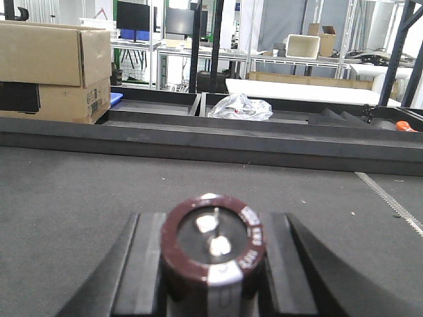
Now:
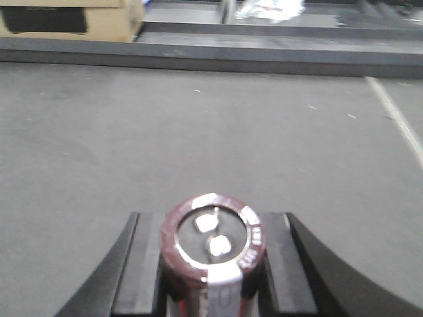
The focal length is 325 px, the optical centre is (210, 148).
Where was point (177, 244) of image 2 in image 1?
moved
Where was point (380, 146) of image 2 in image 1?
[397, 250]
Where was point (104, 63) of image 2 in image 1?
[52, 146]
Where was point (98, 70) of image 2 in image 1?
[43, 154]
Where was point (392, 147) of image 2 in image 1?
[411, 252]
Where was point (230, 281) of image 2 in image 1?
moved
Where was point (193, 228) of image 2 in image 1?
moved
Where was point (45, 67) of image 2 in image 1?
out of view
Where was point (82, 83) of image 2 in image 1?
[18, 167]
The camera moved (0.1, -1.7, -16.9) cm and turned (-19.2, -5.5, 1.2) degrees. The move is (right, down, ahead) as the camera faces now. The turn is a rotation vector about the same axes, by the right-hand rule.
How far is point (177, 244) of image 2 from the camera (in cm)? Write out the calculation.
Match in image 1: it moved, so can't triangulate
Estimated depth: about 9.0 cm
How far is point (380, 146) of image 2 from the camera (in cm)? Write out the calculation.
Match in image 1: (397, 250)
Lens distortion: small
Without the rotation = (397, 250) rotated by (19.2, 5.5, -1.2) degrees = (432, 136)
Shift in x = 432 - 380 = 52 px
Pixels from centre = 432 - 210 = 222 px
Depth = (focal length * move right - pixels from centre * move ahead) / shift = (325 * 0.1 - 222 * (-16.9)) / 52 = (32.5 - (-3751.8)) / 52 = 3784.3 / 52 = 72.8 cm
